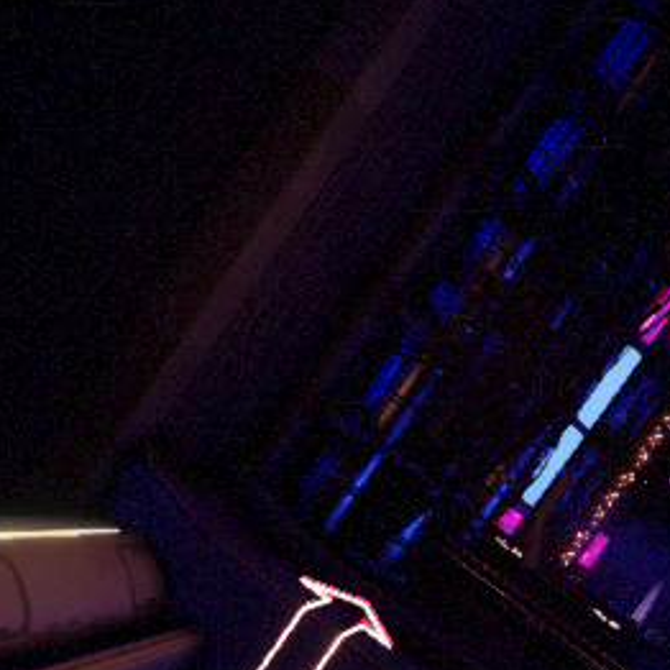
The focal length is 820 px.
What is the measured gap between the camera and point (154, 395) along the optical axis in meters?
7.52

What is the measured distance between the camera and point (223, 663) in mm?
7104

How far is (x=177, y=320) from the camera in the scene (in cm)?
746

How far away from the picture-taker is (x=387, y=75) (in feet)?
25.4

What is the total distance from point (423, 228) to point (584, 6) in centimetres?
312

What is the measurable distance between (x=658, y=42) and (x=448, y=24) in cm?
419

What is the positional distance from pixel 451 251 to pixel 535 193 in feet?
4.45

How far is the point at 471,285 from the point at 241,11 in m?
4.25

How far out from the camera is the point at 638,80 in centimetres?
1096

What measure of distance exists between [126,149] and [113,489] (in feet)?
9.77

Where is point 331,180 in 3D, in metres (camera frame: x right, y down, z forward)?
(0.04, -1.30, 8.07)

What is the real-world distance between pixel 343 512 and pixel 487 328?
332 cm

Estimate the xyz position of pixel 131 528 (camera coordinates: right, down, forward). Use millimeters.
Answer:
(-1790, 1801, 7615)

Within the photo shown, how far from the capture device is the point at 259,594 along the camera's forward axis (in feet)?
23.4

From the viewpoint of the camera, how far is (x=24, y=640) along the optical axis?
5591 millimetres

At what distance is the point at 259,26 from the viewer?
7963 mm

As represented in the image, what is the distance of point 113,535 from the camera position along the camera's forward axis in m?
7.22

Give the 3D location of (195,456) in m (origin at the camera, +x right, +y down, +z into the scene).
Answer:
(-1.42, 1.36, 8.97)

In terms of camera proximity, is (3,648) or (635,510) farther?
(635,510)
